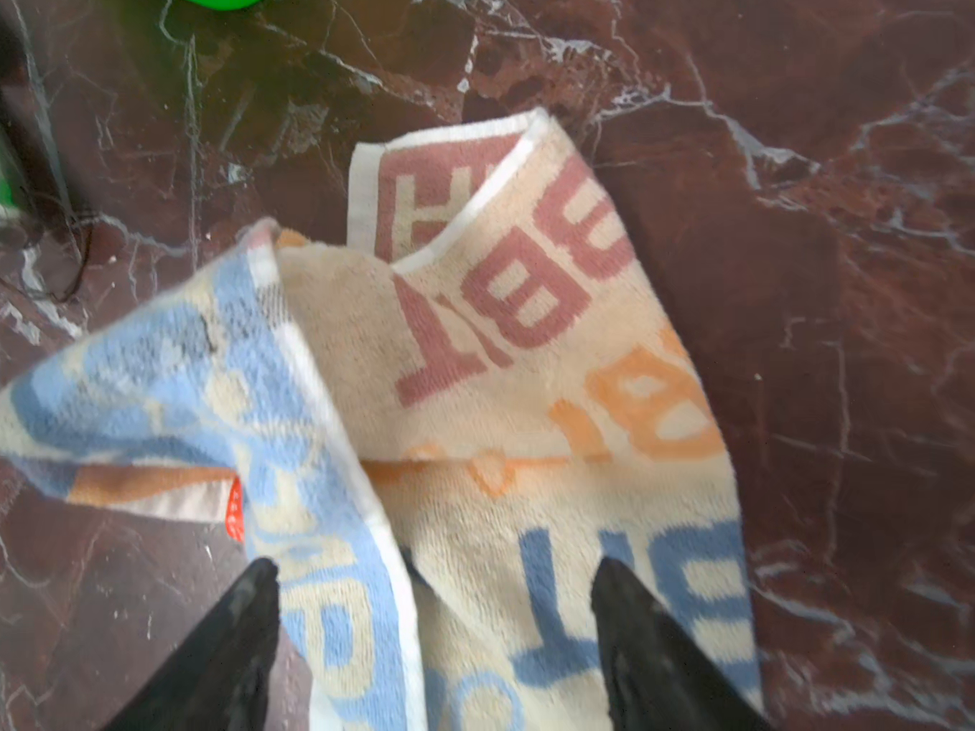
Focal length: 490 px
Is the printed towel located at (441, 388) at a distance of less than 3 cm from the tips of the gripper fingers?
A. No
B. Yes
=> A. No
